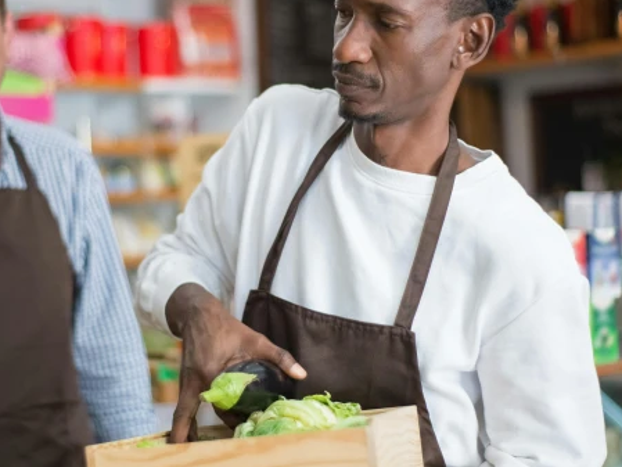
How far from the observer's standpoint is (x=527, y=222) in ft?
5.30

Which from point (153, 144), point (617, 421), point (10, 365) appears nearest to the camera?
point (10, 365)

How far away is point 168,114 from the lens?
7422 millimetres

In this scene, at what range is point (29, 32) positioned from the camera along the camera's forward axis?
6.75 metres

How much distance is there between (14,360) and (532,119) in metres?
7.19

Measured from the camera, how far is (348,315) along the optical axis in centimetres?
167

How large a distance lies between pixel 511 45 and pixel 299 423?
7545 millimetres

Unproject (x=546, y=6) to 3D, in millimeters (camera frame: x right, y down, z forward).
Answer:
(1673, -1616, 8403)

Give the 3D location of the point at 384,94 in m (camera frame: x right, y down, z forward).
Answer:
(0.10, -0.19, 1.60)

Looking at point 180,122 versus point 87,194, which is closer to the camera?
point 87,194

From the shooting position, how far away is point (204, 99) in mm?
8366

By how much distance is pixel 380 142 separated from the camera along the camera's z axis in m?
1.71

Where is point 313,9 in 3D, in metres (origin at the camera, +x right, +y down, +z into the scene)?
(0.02, -1.67, 8.70)

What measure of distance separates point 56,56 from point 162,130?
0.94 m

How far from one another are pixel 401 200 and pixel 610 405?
201cm

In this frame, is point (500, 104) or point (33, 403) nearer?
point (33, 403)

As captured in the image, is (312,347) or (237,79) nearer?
(312,347)

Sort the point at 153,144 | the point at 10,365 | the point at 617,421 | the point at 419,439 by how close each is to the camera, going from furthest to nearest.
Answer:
the point at 153,144 > the point at 617,421 > the point at 10,365 > the point at 419,439

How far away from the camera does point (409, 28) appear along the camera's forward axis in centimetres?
157

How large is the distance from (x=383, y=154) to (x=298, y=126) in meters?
0.18

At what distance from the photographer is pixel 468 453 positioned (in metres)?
1.66

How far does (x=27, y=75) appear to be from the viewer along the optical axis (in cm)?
618

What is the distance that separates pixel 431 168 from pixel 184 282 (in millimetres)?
409
